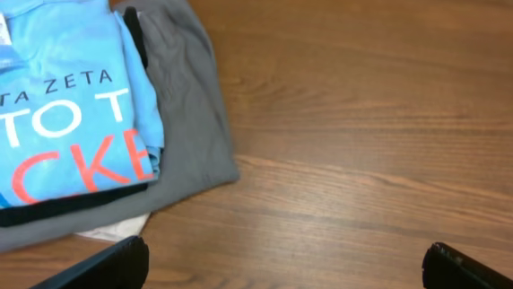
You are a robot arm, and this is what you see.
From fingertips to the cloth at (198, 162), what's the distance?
10.9 inches
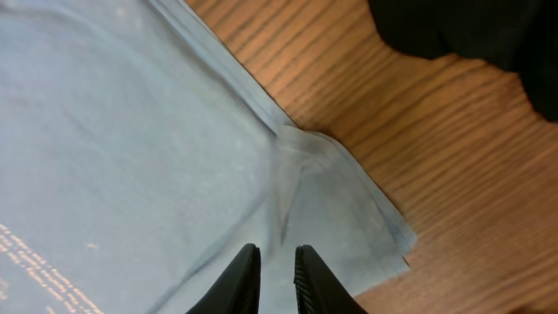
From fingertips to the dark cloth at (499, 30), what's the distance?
6.9 inches
